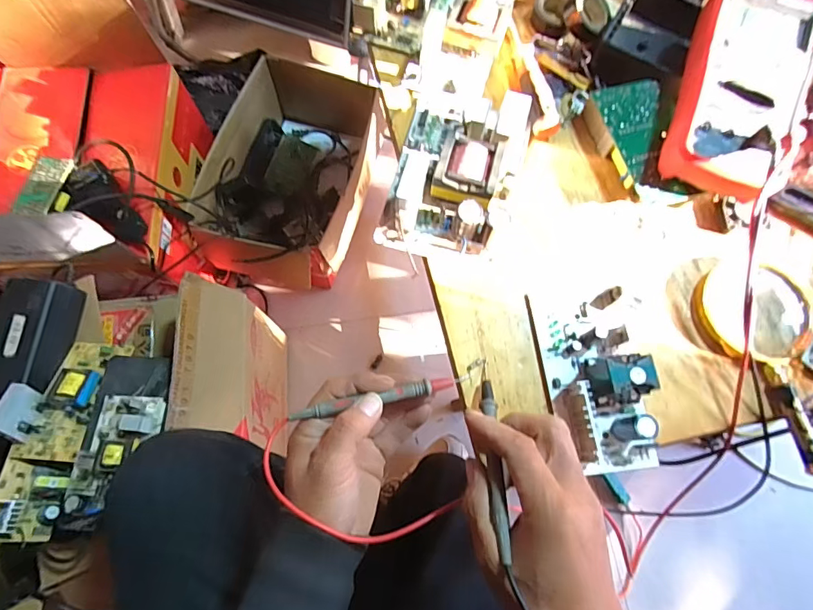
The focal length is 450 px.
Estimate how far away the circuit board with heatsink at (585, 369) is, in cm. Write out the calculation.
Edges: (585, 300), (625, 471)
Actual size ≈ 13.3 cm
Size in the image = √((625 − 585)² + (471 − 300)²) = 176 px
Depth = focal length × actual size ÷ size in the image = 450 × 13.3 ÷ 176 = 34.0 cm
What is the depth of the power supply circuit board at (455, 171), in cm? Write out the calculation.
Edges: (512, 90), (458, 251)
Actual size ≈ 14.7 cm
Size in the image = √((512 − 458)² + (251 − 90)²) = 170 px
Depth = focal length × actual size ÷ size in the image = 450 × 14.7 ÷ 170 = 38.9 cm
